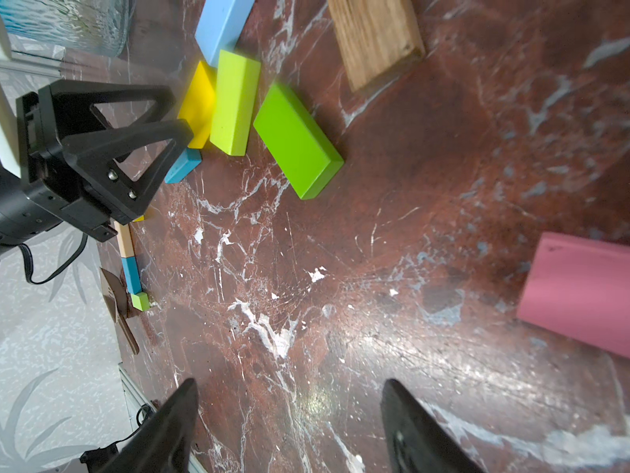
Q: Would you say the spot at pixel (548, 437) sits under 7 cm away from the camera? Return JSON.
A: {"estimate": false}
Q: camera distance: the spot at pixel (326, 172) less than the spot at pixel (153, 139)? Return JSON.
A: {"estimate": true}
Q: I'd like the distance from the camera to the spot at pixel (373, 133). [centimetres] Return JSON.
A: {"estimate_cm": 14.0}
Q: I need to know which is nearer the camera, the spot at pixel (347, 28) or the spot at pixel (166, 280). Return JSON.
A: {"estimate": "spot at pixel (347, 28)"}
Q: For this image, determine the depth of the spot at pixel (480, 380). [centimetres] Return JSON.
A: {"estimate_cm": 13.0}
